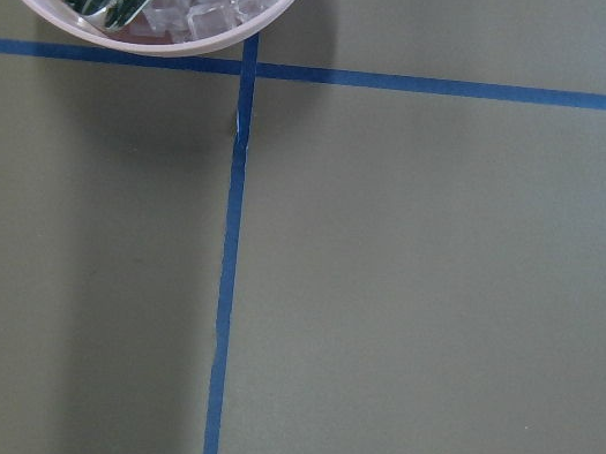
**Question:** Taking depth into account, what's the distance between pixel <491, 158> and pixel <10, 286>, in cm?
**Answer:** 34.7 cm

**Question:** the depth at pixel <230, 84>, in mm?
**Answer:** 365 mm

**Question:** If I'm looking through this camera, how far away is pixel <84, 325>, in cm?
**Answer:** 37.1 cm

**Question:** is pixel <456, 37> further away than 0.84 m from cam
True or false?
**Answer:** false

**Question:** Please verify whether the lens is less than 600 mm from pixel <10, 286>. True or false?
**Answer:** true

